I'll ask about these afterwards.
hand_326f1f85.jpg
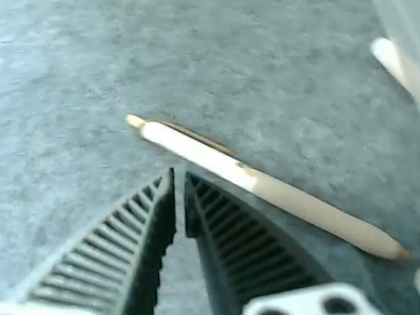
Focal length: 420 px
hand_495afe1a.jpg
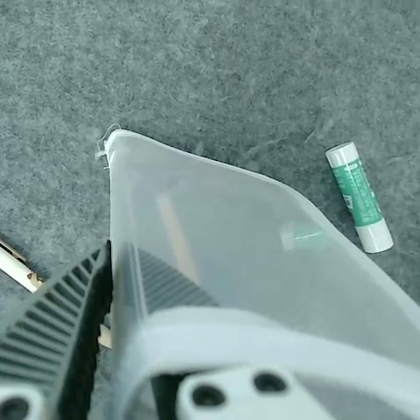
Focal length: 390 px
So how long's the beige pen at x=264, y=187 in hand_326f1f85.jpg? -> Looks like 5.4 in.
